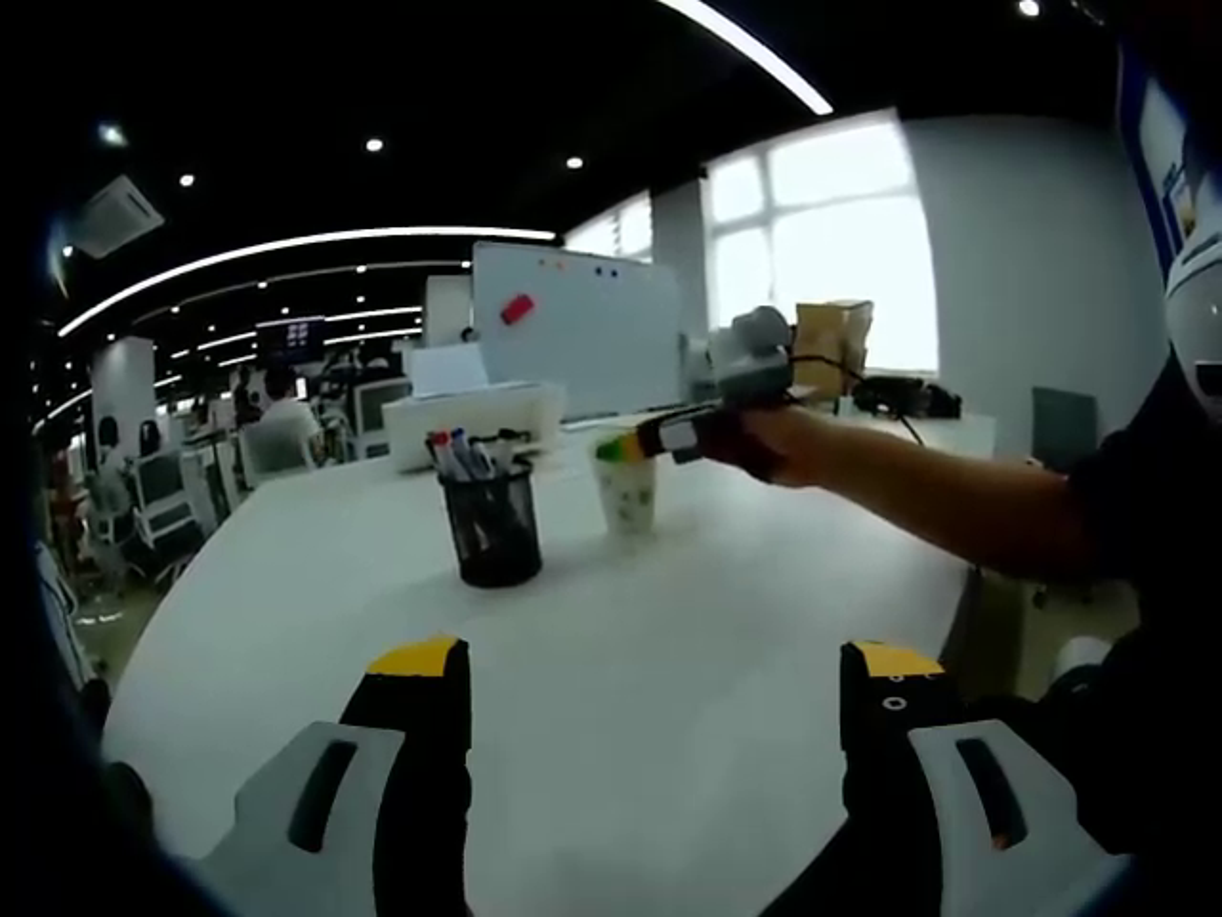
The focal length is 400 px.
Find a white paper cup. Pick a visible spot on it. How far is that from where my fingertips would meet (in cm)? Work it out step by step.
Where the fingertips would meet: pixel (638, 615), depth ≈ 12.4 cm
White paper cup: pixel (625, 482), depth ≈ 39.2 cm
Ahead = object depth - fingertip depth = 39.2 - 12.4 = 26.8 cm
Right of the fingertips ≈ -1.8 cm
Down from the fingertips ≈ -2.9 cm
Straight-line distance = sqrt(ahead^2 + right^2 + down^2) = sqrt(26.8^2 + (-1.8)^2 + (-2.9)^2) = 27.0 cm
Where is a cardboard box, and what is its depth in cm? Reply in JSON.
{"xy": [833, 329], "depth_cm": 146.7}
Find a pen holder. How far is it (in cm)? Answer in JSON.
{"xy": [493, 530], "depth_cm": 31.6}
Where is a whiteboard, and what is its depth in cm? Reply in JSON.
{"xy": [600, 329], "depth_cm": 140.2}
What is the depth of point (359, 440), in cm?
193.6
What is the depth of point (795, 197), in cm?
220.5
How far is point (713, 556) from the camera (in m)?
0.37
